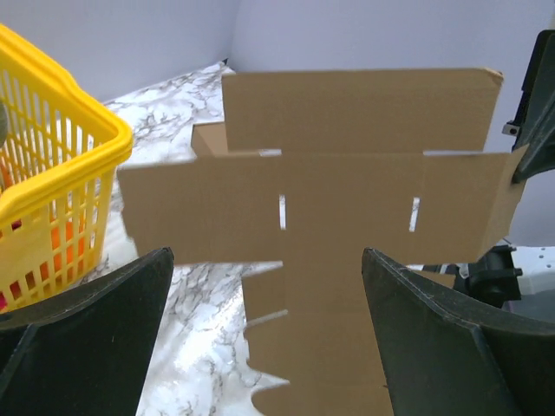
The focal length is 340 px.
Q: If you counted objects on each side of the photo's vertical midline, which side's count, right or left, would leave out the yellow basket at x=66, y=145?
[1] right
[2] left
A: 1
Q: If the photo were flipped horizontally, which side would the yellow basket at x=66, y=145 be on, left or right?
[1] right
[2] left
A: 1
